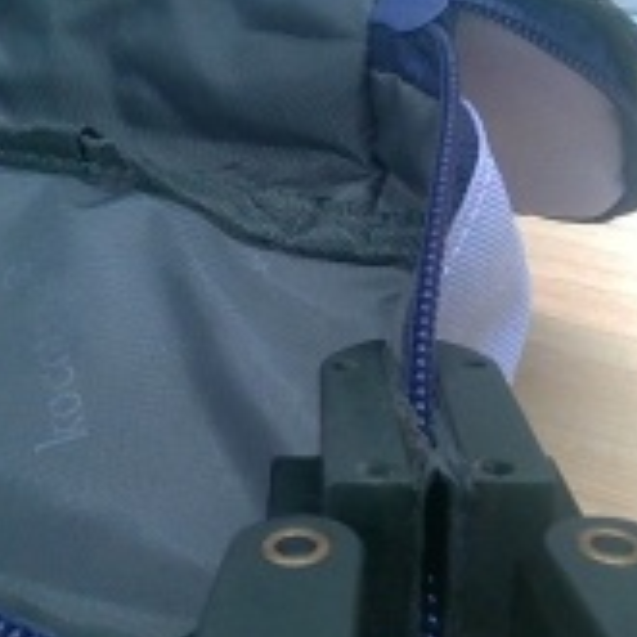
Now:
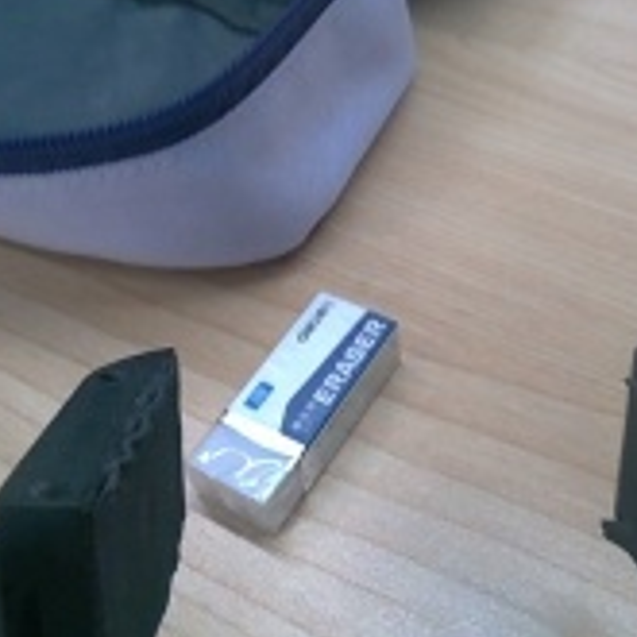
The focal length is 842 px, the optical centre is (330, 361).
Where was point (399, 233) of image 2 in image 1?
out of view
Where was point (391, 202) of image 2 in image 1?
out of view
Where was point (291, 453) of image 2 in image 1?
out of view
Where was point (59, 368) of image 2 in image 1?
out of view
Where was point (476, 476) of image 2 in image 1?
out of view
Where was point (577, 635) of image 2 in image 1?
out of view
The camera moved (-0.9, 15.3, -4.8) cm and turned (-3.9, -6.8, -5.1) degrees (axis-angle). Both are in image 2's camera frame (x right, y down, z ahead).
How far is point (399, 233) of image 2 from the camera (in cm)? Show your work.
Match in image 1: out of view, so can't triangulate
Depth ≈ 18.3 cm
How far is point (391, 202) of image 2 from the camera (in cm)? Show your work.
Match in image 1: out of view, so can't triangulate
Depth ≈ 18.9 cm
